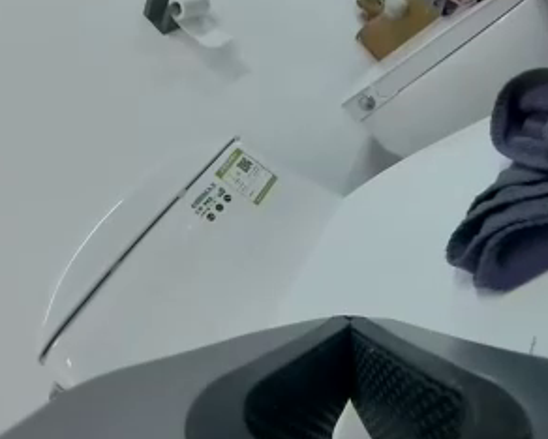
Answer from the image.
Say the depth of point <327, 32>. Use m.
Roughly 1.026 m.
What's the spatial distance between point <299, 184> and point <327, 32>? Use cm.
97.6 cm
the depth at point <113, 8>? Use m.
0.683 m or so.
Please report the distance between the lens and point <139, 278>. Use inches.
The depth is 12.1 in.
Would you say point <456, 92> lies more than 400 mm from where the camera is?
Yes
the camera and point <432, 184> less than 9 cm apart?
No
